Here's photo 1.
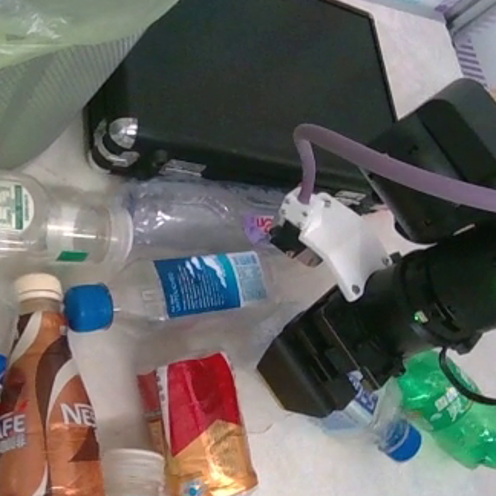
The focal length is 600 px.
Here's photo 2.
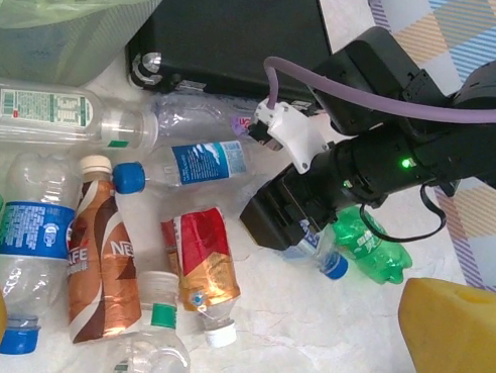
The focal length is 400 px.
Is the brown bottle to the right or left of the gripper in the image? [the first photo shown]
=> left
